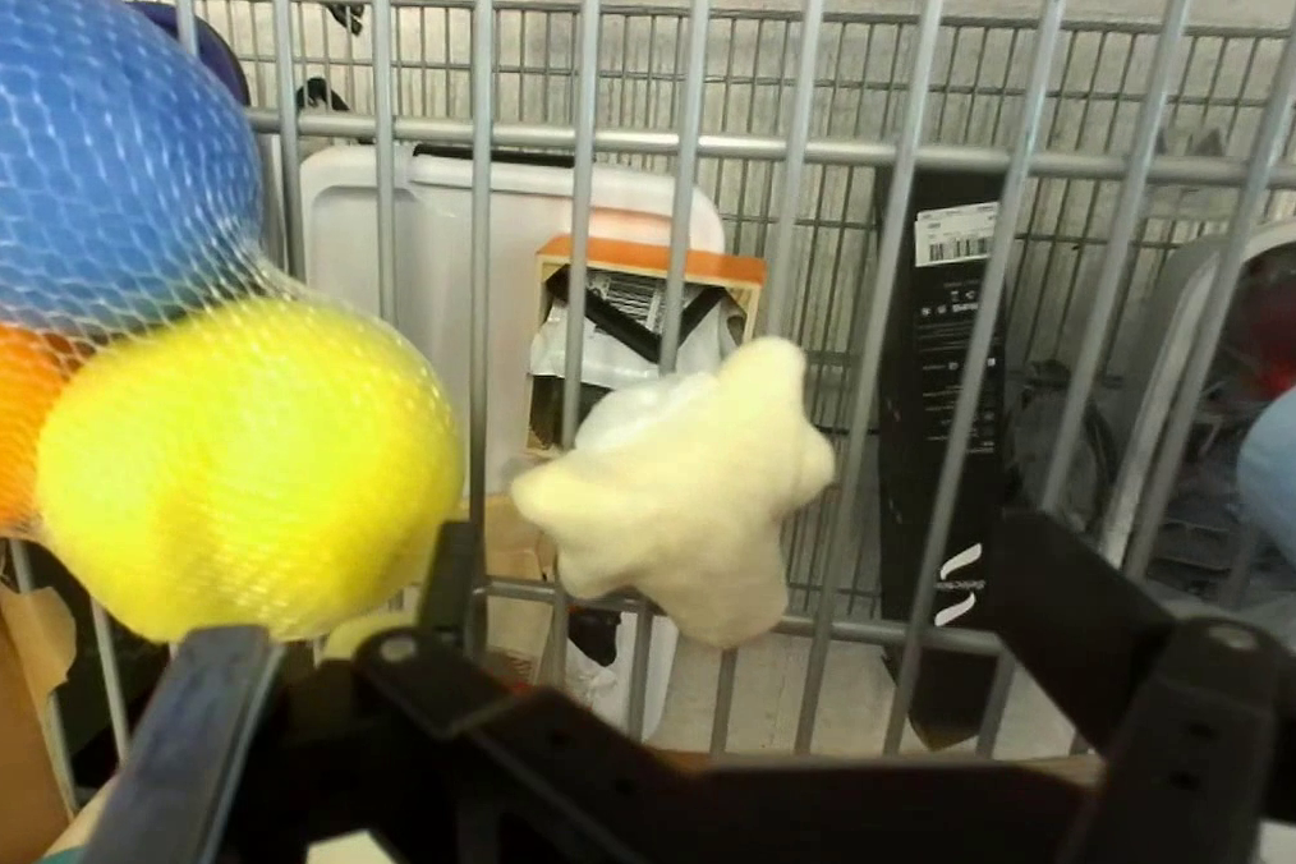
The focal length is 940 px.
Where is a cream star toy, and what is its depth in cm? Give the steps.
Position in the image: (697, 497)
Endpoints: (554, 564), (835, 459)
Apparent size = √((835 − 554)² + (564 − 459)²) = 300 px
Physical size ≈ 5.9 cm
Distance = focal length × physical size / apparent size = 940 × 5.9 / 300 = 18.5 cm
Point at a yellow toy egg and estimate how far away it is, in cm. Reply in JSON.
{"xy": [249, 467], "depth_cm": 16.0}
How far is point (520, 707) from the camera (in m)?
0.095
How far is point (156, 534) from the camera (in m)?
0.162
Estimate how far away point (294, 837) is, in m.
0.112
